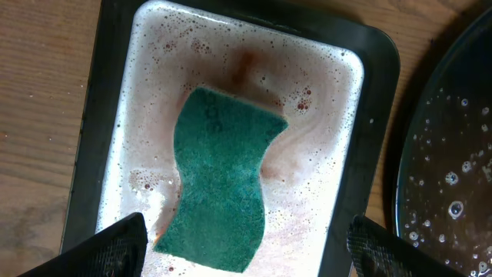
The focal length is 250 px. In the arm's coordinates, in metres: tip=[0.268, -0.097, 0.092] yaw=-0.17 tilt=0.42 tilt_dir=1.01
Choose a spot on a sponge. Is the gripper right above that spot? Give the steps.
Sponge: at (226, 131)
Where the gripper would land: (226, 177)
Offset right in the picture ≈ 0.000 m
Offset up in the picture ≈ 0.034 m
Picture right, in the arm's axes = (cos(yaw), sin(yaw)) = (cos(-0.17), sin(-0.17)) = (0.986, -0.169)
Picture up, in the arm's axes = (-sin(yaw), cos(yaw)) = (0.169, 0.986)
Move = offset right × picture right + offset up × picture up = 0.000 × (0.986, -0.169) + 0.034 × (0.169, 0.986) = (0.006, 0.034) m
Goal = tip + move = (0.268, -0.097) + (0.006, 0.034) = (0.274, -0.063) m
Length of the move = √(0.006² + 0.034²) = 0.035 m
Lined up (within 0.02 m)? 0.035 ≥ 0.02, so no
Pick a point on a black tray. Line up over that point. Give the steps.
Black tray: at (297, 20)
Where the gripper would land: (226, 177)
Offset right in the picture ≈ 0.051 m
Offset up in the picture ≈ 0.113 m
Picture right, in the arm's axes = (cos(yaw), sin(yaw)) = (cos(-0.17), sin(-0.17)) = (0.986, -0.169)
Picture up, in the arm's axes = (-sin(yaw), cos(yaw)) = (0.169, 0.986)
Move = offset right × picture right + offset up × picture up = 0.051 × (0.986, -0.169) + 0.113 × (0.169, 0.986) = (0.069, 0.103) m
Goal = tip + move = (0.268, -0.097) + (0.069, 0.103) = (0.337, 0.006) m
Length of the move = √(0.069² + 0.103²) = 0.124 m
Lined up already (within 0.02 m)? 0.124 ≥ 0.02, so no
